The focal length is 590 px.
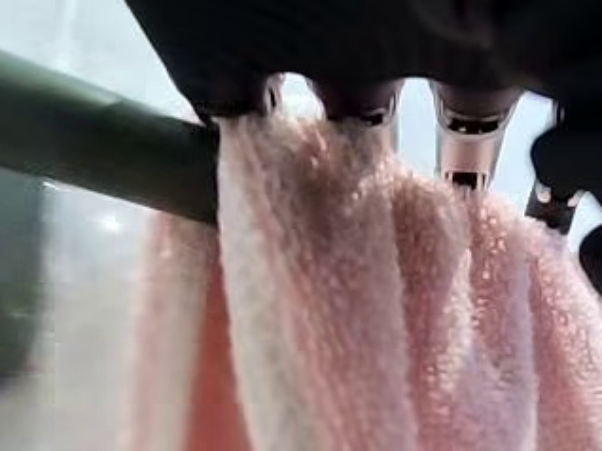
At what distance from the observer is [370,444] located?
13.0 centimetres

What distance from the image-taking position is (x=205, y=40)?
104mm

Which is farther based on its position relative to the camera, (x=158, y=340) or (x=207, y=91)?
(x=158, y=340)

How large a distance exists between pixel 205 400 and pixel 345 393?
1.56 inches

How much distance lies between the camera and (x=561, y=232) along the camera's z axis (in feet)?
0.497

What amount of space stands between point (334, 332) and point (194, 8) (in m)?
0.066

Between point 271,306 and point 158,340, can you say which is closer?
point 271,306

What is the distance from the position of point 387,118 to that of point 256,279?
0.050 meters

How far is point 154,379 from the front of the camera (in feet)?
0.517

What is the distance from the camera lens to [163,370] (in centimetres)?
15.6

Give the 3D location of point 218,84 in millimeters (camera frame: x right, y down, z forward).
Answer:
(-13, -24, 118)

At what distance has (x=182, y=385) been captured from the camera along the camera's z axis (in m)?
0.153

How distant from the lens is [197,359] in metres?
0.152

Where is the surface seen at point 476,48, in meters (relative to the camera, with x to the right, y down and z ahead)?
(0.023, -0.023, 0.083)

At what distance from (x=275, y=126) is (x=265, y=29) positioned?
1.62 inches

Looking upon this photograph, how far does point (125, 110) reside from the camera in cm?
14.6
